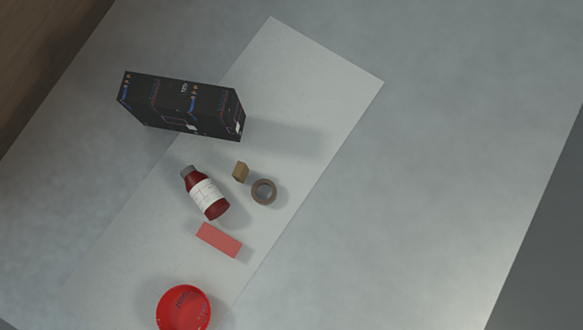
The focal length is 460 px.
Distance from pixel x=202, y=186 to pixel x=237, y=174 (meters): 0.067
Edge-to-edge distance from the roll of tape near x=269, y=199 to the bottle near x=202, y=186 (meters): 0.042
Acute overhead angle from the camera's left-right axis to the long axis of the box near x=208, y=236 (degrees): 30
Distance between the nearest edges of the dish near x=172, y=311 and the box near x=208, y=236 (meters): 0.073
